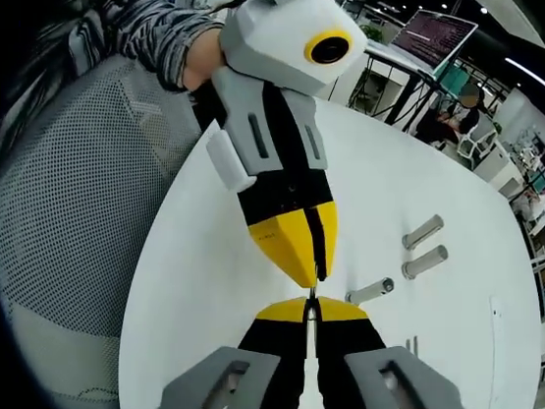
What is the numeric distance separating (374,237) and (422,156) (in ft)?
1.065

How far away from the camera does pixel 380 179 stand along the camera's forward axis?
1.015ft

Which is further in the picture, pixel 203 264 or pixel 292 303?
pixel 203 264

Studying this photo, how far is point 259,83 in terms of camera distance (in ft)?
0.356

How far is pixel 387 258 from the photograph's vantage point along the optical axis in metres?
0.227

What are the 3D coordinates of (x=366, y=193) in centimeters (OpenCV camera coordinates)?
(13.8, -1.7, 28.4)

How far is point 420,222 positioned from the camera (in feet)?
0.896

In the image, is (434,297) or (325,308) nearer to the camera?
(325,308)

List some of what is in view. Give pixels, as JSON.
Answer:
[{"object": "thin cotter pin", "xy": [311, 291]}]

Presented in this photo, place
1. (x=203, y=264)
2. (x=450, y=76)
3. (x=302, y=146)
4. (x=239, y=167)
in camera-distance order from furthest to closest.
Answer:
1. (x=450, y=76)
2. (x=203, y=264)
3. (x=302, y=146)
4. (x=239, y=167)

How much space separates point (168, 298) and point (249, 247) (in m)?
0.099

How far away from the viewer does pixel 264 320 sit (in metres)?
0.083

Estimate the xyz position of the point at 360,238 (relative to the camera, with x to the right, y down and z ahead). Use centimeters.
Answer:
(10.8, 4.2, 23.7)

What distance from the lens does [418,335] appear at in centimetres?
16.8

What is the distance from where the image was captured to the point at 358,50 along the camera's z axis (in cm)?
9.2

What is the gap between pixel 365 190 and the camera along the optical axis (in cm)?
28.7

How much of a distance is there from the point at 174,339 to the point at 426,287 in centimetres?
30.4

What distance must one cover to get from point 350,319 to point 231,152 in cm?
9.3
